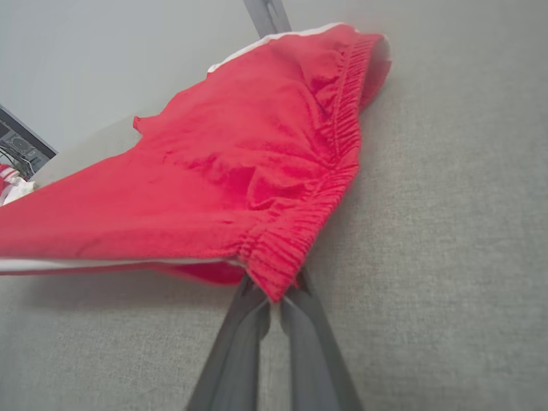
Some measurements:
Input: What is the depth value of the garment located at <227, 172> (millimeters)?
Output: 183 mm
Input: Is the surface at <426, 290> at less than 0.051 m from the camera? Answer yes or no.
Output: no
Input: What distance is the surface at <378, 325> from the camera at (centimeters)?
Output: 11.4 cm
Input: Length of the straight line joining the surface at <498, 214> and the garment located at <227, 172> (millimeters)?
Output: 144 mm
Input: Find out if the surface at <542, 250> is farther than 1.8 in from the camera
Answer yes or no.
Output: yes
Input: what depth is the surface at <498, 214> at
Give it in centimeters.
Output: 12.2 cm
